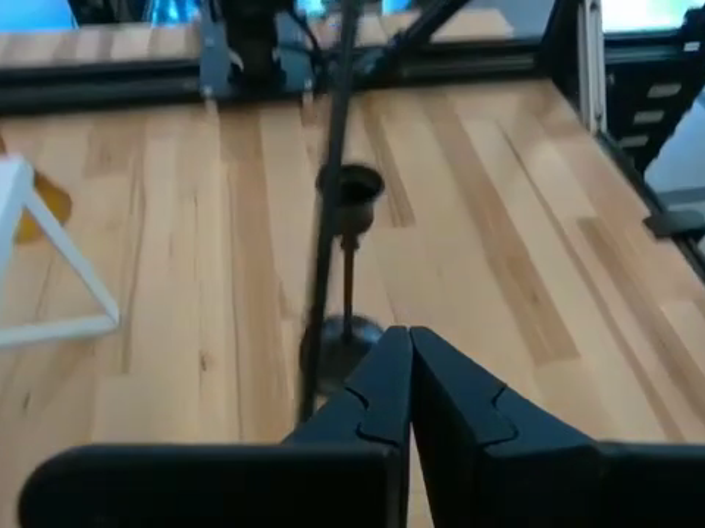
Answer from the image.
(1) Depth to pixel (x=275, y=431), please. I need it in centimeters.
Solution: 33.3
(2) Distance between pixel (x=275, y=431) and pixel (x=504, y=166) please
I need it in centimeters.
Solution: 36.0
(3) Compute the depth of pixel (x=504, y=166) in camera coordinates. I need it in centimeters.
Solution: 51.1
